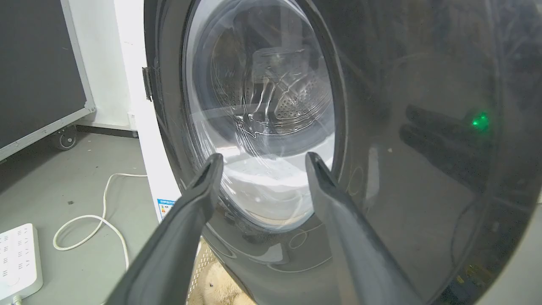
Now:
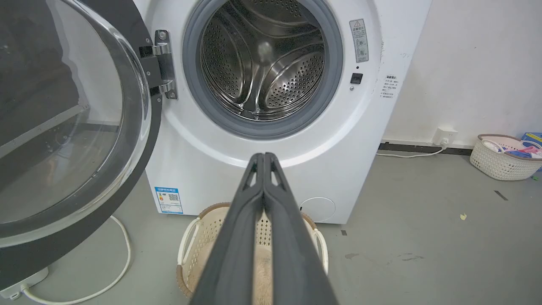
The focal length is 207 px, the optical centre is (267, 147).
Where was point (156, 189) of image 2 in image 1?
[158, 201]
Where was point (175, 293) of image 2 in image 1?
out of view
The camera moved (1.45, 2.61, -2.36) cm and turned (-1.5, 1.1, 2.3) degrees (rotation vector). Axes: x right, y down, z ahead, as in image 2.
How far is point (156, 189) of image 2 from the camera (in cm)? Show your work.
Match in image 1: (158, 201)
Lens distortion: small
Without the rotation = (158, 201) rotated by (1.5, -1.1, -2.3) degrees = (156, 200)
Parallax in y = 200 - 189 = 11 px
Pixels from centre = 200 - 147 = 53 px
Depth = (focal length * move down - pixels from centre * move ahead) / parallax = (207 * 2.61 - 53 * (-2.36)) / 11 = (540.27 - (-125.08)) / 11 = 665.35 / 11 = 60.5 cm
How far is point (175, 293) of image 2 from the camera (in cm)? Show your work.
Match in image 1: out of view, so can't triangulate
Estimated depth: about 48.8 cm
